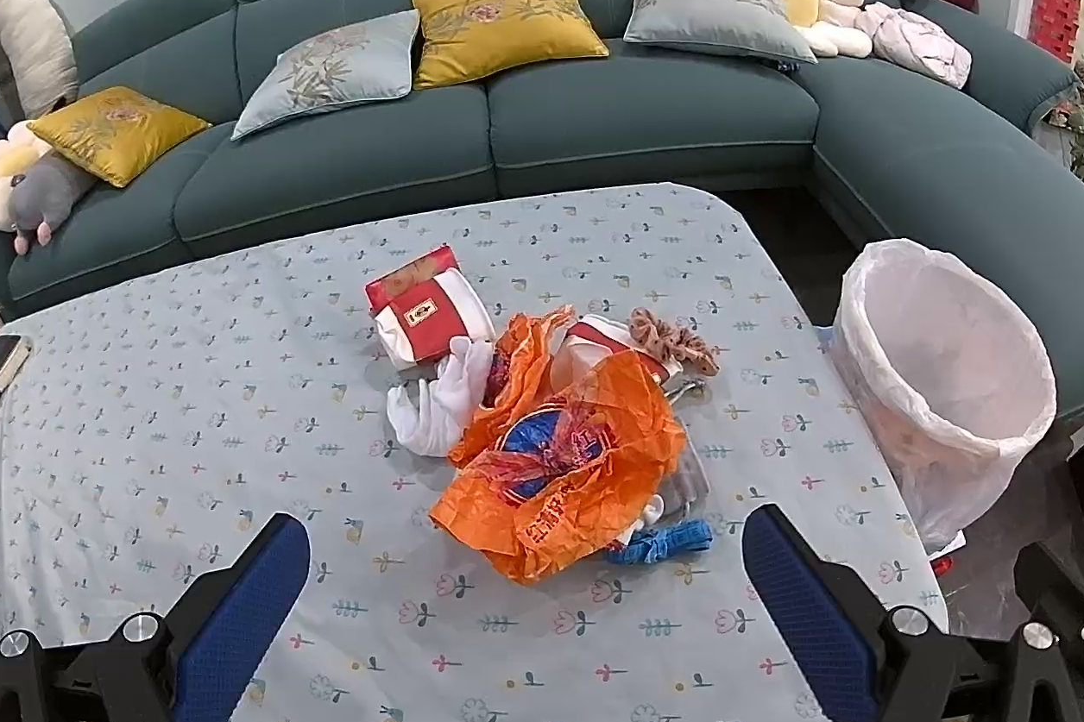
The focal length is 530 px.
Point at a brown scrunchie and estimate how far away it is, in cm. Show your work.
Pixel: (665, 339)
Edges: (628, 322), (718, 365)
Size in the image = √((718 − 628)² + (365 − 322)²) = 100 px
True size ≈ 7.6 cm
Depth = focal length × true size / size in the image = 530 × 7.6 / 100 = 40.3 cm
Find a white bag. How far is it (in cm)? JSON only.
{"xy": [943, 367], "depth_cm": 47.7}
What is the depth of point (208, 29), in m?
1.177
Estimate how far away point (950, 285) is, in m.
0.430
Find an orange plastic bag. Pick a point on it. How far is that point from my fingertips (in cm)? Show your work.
Where the fingertips would meet: at (520, 495), depth ≈ 13.1 cm
Orange plastic bag: at (541, 506), depth ≈ 28.6 cm
Ahead = object depth − fingertip depth = 28.6 − 13.1 = 15.5 cm
Right of the fingertips ≈ 1.1 cm
Down from the fingertips ≈ 4.8 cm
Distance = √(ahead² + right² + down²) = √(15.5² + 1.1² + 4.8²) = 16.3 cm
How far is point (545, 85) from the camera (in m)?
0.967
